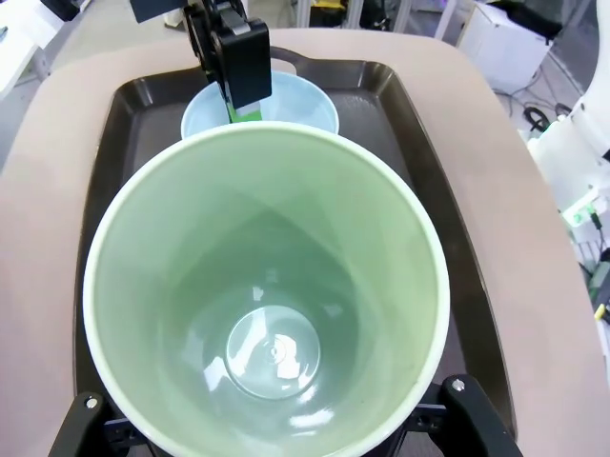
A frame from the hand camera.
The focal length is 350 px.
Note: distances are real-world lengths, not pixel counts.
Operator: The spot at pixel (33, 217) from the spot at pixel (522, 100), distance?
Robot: Straight line: 240.8 cm.
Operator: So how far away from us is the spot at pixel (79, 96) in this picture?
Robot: I'd estimate 32.5 cm.
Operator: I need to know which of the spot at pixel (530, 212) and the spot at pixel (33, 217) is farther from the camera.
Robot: The farther one is the spot at pixel (530, 212).
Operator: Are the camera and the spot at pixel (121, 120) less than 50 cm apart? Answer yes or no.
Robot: yes
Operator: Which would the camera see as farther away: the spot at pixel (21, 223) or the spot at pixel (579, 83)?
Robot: The spot at pixel (579, 83).
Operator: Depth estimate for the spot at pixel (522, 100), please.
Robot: Around 176.0 cm.
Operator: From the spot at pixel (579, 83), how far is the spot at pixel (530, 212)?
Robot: 298.8 cm or so.
